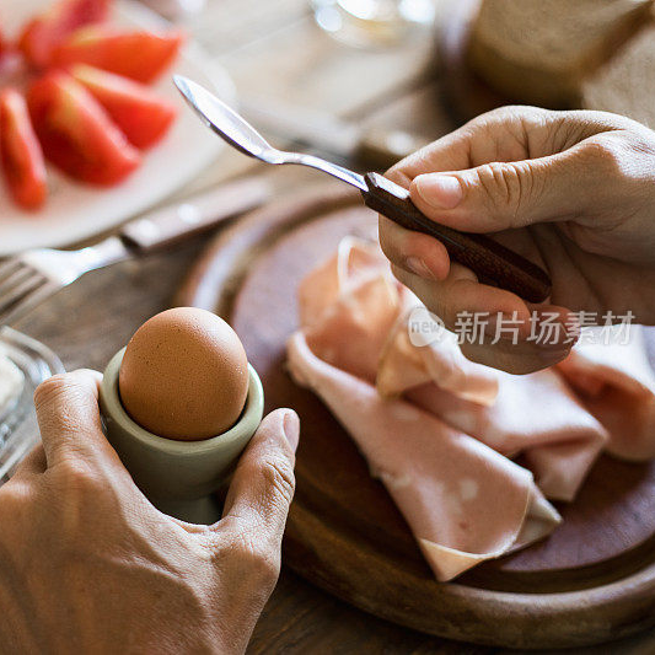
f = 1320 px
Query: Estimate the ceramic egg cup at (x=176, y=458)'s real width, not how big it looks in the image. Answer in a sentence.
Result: From the image, the width of the ceramic egg cup at (x=176, y=458) is estimated at 2.2 inches.
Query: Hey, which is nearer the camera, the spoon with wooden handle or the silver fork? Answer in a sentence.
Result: Weighing the spoon with wooden handle against the silver fork for camera distance, the nearer is the spoon with wooden handle.
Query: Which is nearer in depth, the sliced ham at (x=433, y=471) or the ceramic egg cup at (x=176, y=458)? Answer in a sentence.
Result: Of the sliced ham at (x=433, y=471) and the ceramic egg cup at (x=176, y=458), the one in front from the camera's view is the ceramic egg cup.
